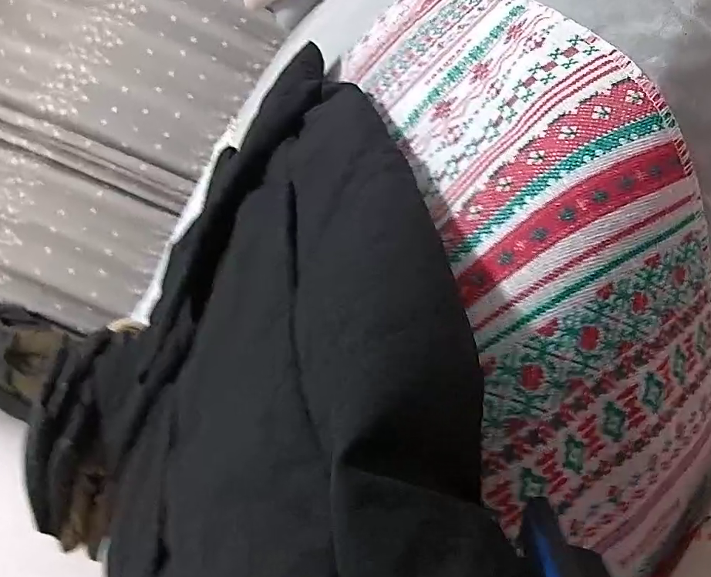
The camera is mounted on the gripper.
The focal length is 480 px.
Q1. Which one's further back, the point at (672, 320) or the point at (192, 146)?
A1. The point at (192, 146), by depth.

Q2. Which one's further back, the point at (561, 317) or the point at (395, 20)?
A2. The point at (395, 20), by depth.

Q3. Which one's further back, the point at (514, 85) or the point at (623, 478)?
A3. The point at (514, 85), by depth.

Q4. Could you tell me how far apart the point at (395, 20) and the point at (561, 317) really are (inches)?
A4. Just about 15.9 in.

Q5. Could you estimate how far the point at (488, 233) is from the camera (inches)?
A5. I'd estimate 6.2 in.

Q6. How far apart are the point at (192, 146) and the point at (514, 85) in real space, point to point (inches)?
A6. About 99.8 in, straight-line.

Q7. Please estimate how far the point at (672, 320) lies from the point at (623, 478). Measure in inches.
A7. Close to 2.3 in.

